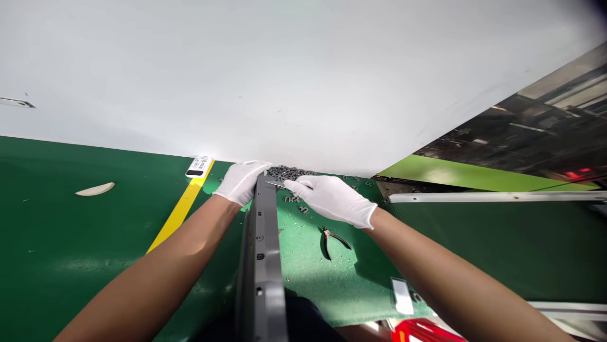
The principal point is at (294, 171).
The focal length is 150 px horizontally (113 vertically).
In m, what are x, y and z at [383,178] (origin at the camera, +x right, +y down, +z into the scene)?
(1.047, 0.104, 1.784)

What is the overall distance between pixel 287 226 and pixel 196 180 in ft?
1.516

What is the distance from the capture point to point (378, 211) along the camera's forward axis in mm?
206

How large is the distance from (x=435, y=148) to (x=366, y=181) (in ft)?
4.073

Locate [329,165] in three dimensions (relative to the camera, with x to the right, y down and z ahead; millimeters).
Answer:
(196, -50, 836)

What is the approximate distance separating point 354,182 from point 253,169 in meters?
0.751

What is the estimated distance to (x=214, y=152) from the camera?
2.244 feet

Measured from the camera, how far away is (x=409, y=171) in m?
1.470

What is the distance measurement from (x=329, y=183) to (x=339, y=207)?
47 millimetres

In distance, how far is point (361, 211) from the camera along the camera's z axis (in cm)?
19.9

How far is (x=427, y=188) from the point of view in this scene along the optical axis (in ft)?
8.156

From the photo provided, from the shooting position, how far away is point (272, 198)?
0.862 feet

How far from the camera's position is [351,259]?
1.941 feet

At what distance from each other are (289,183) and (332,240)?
51.5cm

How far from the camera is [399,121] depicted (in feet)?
1.872

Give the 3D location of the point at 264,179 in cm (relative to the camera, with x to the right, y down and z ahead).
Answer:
(-5.5, 1.8, 28.2)

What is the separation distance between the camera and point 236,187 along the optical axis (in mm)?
258

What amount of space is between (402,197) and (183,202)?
3.091 ft
